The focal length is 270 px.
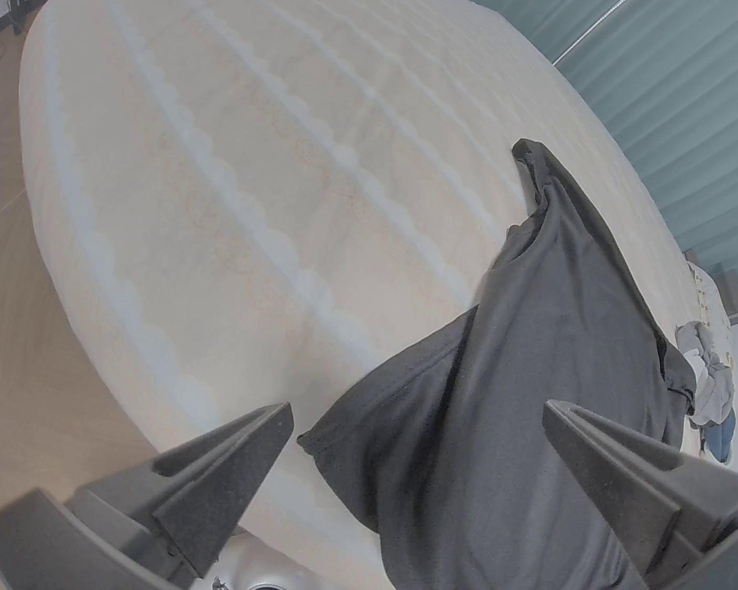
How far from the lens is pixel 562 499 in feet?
0.489

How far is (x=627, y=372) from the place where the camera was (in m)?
0.225

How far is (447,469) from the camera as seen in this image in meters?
0.132

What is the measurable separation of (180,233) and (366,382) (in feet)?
0.388

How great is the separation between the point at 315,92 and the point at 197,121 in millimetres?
92

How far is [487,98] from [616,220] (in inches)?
12.61

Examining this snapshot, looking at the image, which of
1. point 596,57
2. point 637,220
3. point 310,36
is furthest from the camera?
point 596,57

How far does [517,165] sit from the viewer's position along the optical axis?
10.04 inches

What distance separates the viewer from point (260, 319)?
0.422 feet

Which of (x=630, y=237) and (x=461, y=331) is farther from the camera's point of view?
(x=630, y=237)

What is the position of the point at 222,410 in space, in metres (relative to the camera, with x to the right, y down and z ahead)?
(-0.066, 0.051, 0.112)

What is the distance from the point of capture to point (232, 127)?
14.8cm

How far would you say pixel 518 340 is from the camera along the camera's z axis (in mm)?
174

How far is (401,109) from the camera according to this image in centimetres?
21.1

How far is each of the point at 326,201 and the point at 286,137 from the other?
2.15 inches

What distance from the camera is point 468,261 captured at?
0.184 meters

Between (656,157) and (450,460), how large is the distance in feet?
5.603

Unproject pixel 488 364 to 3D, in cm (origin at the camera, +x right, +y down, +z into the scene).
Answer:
(7.4, 4.5, 15.9)

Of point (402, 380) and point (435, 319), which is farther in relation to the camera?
point (435, 319)

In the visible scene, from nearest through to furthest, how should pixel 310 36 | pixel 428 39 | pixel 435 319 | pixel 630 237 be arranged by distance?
pixel 435 319
pixel 310 36
pixel 428 39
pixel 630 237

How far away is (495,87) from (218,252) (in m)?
0.434

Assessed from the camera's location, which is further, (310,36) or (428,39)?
(428,39)

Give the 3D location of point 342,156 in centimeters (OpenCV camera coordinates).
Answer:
(-2.0, -9.3, 17.2)
